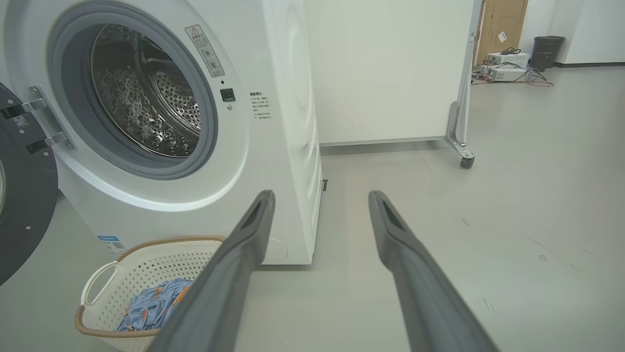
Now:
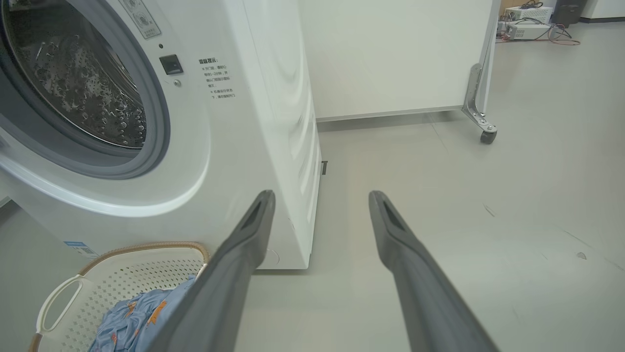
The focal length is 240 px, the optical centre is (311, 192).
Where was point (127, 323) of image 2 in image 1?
[155, 303]
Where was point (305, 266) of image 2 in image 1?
[309, 262]
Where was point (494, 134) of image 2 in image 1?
[472, 160]
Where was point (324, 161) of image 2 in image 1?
[325, 180]
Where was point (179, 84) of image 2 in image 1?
[231, 108]
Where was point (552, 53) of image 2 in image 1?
[527, 94]
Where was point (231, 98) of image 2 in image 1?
[268, 119]
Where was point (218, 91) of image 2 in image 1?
[259, 114]
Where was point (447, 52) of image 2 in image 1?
[431, 92]
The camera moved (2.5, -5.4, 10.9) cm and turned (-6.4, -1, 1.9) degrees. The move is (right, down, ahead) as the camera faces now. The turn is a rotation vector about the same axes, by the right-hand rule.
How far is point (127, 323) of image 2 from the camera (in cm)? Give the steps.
Same point in image 1: (155, 303)
Lens distortion: too large to triangulate
Estimated depth ~ 44.7 cm
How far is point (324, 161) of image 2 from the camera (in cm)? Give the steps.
Same point in image 1: (325, 180)
Lens distortion: small
Corrected for the turn = (325, 180) rotated by (6.4, 1, -1.9) degrees = (329, 152)
Shift in y = 152 - 161 = -9 px, too small to triangulate
Estimated depth ~ 90.2 cm
